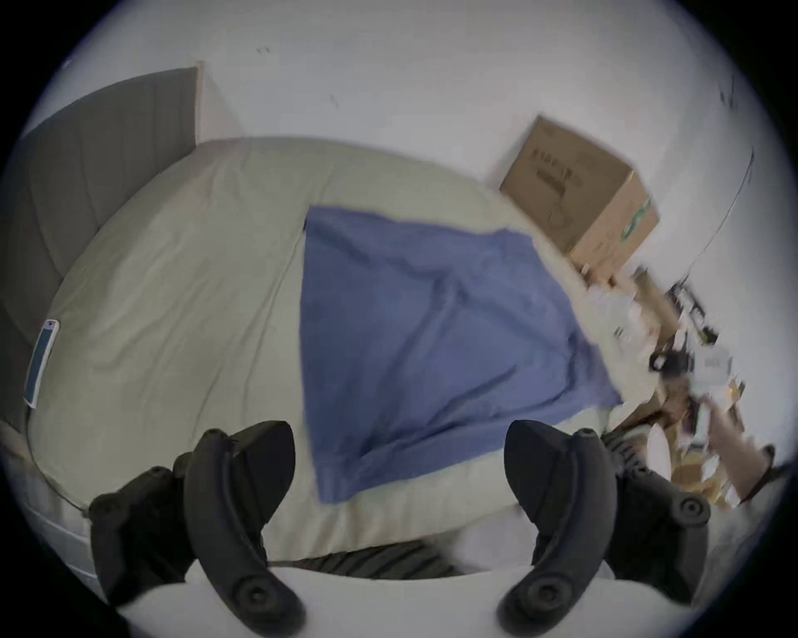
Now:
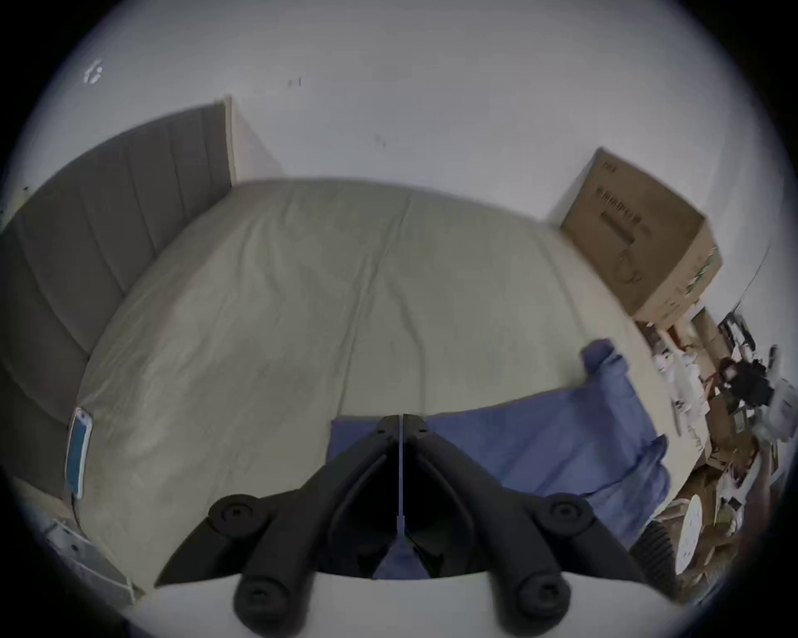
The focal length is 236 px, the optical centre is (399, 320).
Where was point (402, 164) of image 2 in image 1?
[352, 124]
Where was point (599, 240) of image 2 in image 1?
[534, 194]
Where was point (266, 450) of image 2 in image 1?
[224, 299]
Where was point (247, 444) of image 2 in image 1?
[207, 297]
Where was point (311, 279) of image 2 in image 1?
[271, 194]
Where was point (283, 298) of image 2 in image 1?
[247, 205]
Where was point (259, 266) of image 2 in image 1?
[226, 188]
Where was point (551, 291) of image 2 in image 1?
[482, 220]
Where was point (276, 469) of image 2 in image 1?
[232, 313]
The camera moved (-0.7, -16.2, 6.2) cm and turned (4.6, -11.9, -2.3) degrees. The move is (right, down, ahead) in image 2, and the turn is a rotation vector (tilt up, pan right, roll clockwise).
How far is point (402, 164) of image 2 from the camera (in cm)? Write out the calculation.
Match in image 1: (352, 124)
Lens distortion: too large to triangulate
Estimated depth ≈ 77.1 cm
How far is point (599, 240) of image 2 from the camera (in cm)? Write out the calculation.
Match in image 1: (534, 194)
Lens distortion: too large to triangulate
Estimated depth ≈ 73.1 cm
